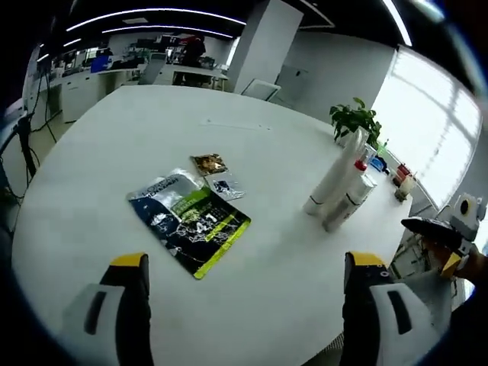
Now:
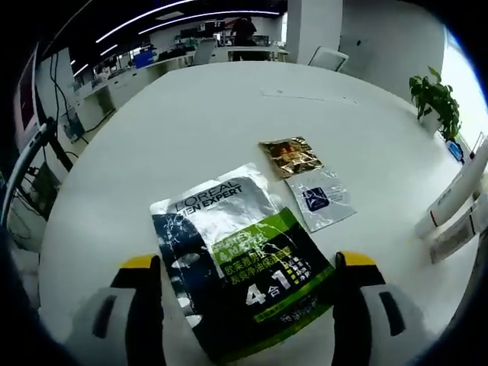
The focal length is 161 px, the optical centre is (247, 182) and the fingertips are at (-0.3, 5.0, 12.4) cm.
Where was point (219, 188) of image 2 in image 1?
[166, 181]
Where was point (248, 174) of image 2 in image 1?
[182, 173]
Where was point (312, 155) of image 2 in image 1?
[222, 164]
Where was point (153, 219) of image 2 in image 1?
[130, 202]
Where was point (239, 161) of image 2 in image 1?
[177, 166]
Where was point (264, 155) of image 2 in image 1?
[193, 163]
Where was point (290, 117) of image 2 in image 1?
[213, 140]
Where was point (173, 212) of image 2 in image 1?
[142, 196]
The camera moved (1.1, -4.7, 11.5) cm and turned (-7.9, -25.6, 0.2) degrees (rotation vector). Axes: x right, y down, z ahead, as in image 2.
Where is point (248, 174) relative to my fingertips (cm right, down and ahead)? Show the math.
Same point in image 1: (182, 173)
Lens distortion: too large to triangulate
Depth ≈ 17.1 cm
Right of the camera = (x - centre x) × depth / focal length = (248 - 247) × 17.1 / 161 = 0.1 cm
Down from the camera = (y - centre y) × depth / focal length = (174 - 182) × 17.1 / 161 = -0.8 cm
From the fingertips = (right, down, depth) - fingertips = (0.1, -0.8, 17.1) - (-0.3, 5.0, 12.4) = (0.4, -5.8, 4.7) cm
Between the fingers? no
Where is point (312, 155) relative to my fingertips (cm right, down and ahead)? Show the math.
Same point in image 1: (222, 164)
Lens distortion: too large to triangulate
Depth ≈ 19.0 cm
Right of the camera ≈ 8.2 cm
Down from the camera ≈ -3.4 cm
From the fingertips = (right, down, depth) - fingertips = (8.2, -3.4, 19.0) - (-0.3, 5.0, 12.4) = (8.5, -8.4, 6.6) cm
Between the fingers? no
